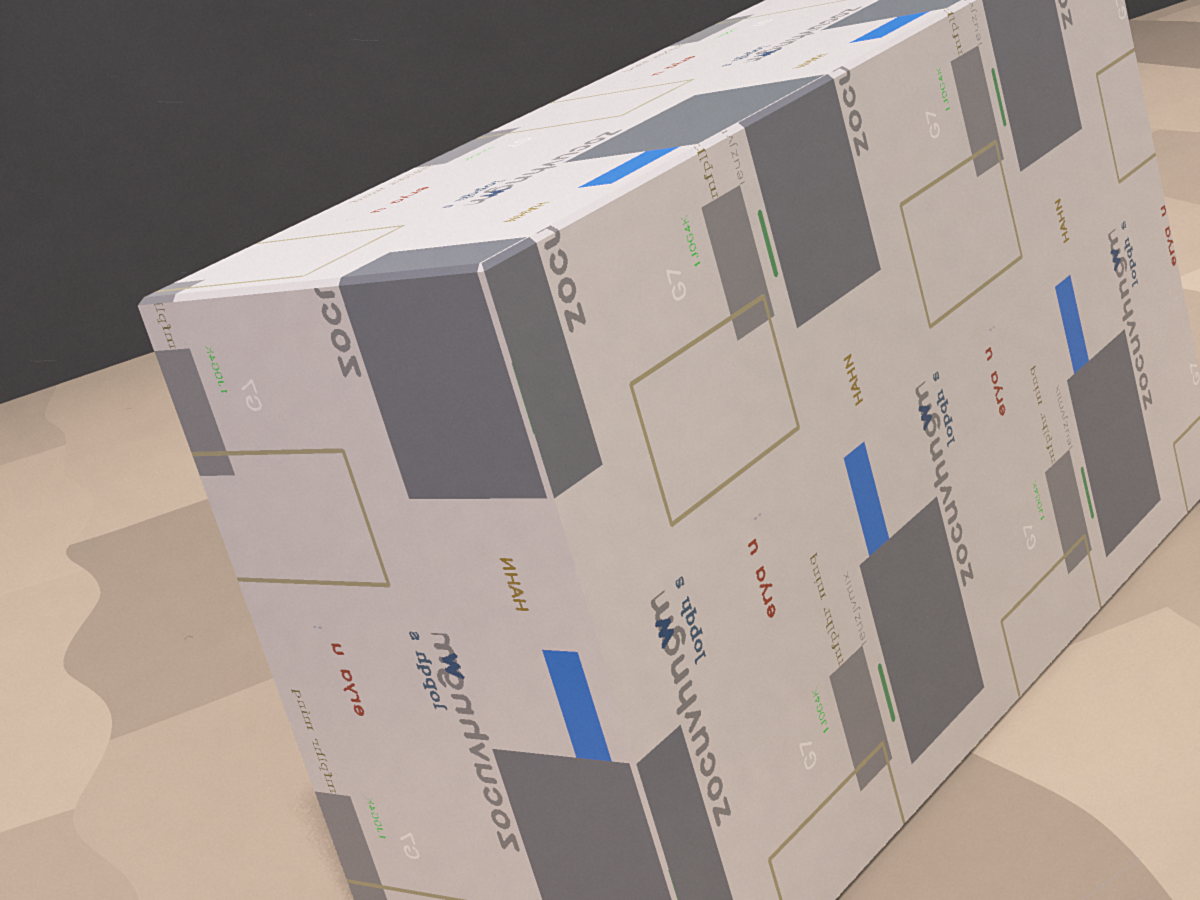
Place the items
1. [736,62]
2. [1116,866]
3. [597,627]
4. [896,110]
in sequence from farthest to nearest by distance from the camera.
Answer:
[736,62] > [896,110] > [1116,866] > [597,627]

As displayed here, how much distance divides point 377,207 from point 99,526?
0.300 meters

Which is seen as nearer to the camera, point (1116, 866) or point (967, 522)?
point (1116, 866)

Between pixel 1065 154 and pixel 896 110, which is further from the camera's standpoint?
pixel 1065 154

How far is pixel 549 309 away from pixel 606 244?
1.3 centimetres

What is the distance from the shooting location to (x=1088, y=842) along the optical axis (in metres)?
0.280

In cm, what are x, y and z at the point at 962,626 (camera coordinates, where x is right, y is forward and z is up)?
(5.4, 31.0, -2.6)

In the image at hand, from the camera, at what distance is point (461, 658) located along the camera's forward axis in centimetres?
26.3

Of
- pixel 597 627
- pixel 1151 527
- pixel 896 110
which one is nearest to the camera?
pixel 597 627

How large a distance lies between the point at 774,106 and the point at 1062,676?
10.8cm

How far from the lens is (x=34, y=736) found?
429 millimetres

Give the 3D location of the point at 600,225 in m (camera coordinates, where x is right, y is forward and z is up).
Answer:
(0.000, 0.248, 0.027)

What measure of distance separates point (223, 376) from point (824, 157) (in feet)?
0.284

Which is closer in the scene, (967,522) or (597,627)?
(597,627)

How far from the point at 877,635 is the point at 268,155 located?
20.02 inches

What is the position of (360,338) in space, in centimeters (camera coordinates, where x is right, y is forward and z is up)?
(-2.9, 24.9, 1.3)

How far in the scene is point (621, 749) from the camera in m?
0.252

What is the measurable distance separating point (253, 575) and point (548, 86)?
0.520m

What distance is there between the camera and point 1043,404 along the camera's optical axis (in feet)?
1.083

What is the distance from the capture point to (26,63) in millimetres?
727

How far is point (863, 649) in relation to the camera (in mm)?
290

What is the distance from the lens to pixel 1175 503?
0.366 metres

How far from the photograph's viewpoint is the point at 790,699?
276 millimetres
